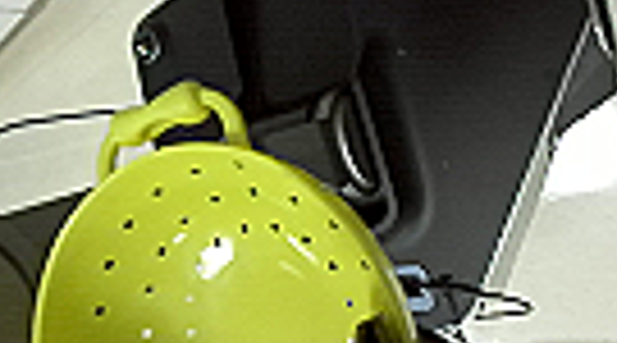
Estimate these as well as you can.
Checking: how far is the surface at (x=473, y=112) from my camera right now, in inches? approx. 16.2 inches
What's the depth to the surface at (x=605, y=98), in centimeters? approx. 42.1 centimeters
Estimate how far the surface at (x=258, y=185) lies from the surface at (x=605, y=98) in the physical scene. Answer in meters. approx. 0.440 meters
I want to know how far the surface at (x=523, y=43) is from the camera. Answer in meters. approx. 0.383 meters
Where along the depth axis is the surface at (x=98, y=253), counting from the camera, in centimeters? approx. 14.6 centimeters
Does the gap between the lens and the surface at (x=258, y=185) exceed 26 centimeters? no
